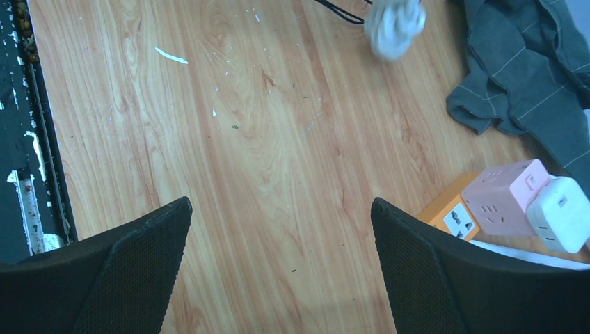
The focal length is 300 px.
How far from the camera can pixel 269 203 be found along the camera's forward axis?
0.305 metres

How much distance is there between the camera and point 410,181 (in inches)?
14.22

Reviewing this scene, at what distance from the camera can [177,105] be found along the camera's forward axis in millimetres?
294

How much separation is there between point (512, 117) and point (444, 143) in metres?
0.111

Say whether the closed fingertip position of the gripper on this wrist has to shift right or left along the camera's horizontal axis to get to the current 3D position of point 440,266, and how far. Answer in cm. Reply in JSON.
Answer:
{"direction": "right", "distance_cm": 4.6}

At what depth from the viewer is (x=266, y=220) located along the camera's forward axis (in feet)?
0.987

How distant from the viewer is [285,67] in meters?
0.337

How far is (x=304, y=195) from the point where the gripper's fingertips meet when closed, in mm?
170

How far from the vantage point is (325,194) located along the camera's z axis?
32.5 cm

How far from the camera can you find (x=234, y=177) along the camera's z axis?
0.979 ft

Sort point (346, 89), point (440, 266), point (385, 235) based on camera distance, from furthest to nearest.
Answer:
point (346, 89), point (385, 235), point (440, 266)

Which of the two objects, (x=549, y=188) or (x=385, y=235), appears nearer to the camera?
(x=385, y=235)

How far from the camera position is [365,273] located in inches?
12.71

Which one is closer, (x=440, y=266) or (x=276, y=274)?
(x=440, y=266)

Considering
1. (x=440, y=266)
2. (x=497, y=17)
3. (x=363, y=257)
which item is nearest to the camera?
(x=440, y=266)

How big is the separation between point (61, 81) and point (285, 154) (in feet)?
0.712

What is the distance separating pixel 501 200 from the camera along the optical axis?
29.9 cm

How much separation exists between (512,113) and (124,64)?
0.478 m

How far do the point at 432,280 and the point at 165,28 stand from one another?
0.327 m

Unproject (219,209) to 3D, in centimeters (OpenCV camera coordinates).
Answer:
(-7.0, 4.2, 28.9)

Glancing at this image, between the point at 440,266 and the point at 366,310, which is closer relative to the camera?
the point at 440,266

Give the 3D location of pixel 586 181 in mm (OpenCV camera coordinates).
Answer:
(384, 22, 388)

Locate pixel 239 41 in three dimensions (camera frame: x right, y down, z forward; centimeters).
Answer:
(-5.7, -13.5, 32.6)

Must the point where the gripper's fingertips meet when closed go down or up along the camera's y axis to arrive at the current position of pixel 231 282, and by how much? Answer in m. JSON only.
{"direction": "down", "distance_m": 0.090}

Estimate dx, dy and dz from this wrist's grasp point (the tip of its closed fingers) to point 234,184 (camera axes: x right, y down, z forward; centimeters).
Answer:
(-5.1, -0.1, 14.9)

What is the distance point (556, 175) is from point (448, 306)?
465 mm

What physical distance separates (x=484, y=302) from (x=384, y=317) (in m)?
0.298
